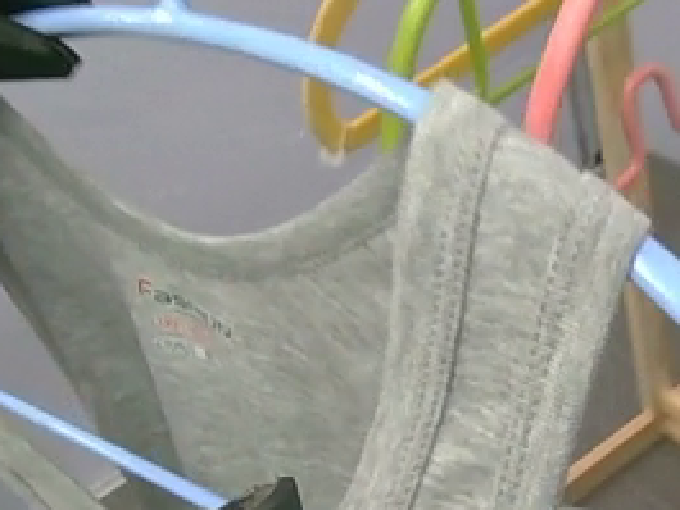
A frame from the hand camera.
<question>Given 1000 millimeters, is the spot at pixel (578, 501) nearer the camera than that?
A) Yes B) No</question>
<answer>A</answer>
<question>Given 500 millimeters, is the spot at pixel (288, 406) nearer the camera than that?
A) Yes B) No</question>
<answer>A</answer>
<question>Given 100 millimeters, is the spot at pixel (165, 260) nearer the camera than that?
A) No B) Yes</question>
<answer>A</answer>
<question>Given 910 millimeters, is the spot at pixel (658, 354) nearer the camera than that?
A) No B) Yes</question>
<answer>B</answer>
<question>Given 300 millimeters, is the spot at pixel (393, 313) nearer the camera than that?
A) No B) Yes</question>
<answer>B</answer>
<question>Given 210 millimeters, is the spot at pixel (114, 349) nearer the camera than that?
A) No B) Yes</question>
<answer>A</answer>
